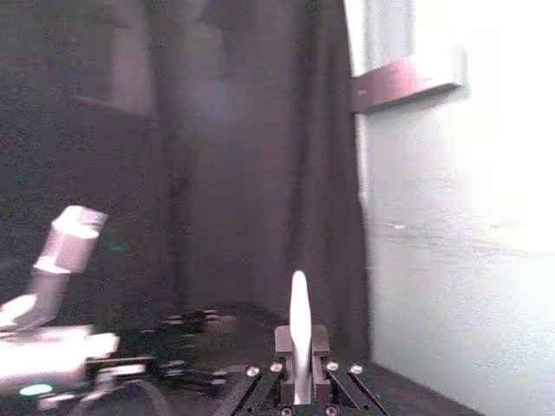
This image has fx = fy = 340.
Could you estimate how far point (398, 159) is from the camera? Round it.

The depth is 0.81 m.

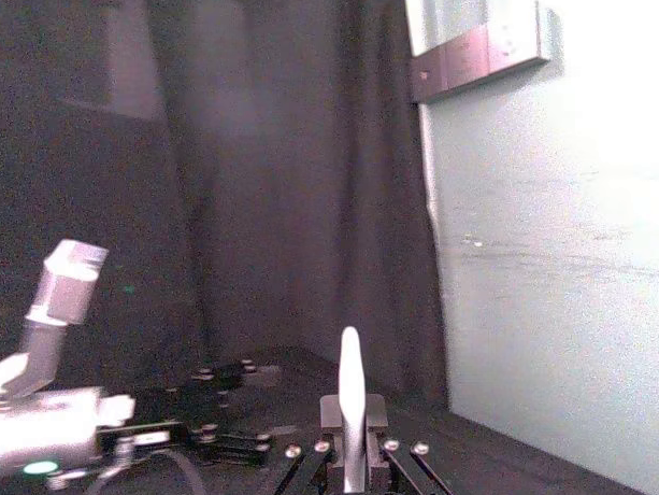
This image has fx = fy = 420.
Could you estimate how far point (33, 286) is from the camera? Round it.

The depth is 0.67 m.

